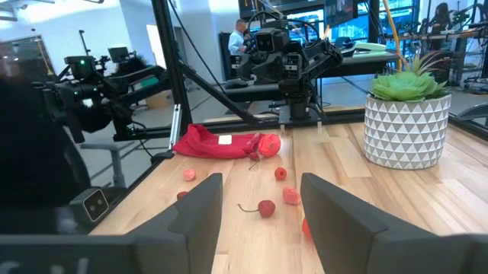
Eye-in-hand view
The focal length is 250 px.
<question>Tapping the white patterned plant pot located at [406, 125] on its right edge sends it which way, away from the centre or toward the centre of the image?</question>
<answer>toward the centre</answer>
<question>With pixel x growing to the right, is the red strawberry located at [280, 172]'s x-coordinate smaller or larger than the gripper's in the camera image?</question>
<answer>larger</answer>
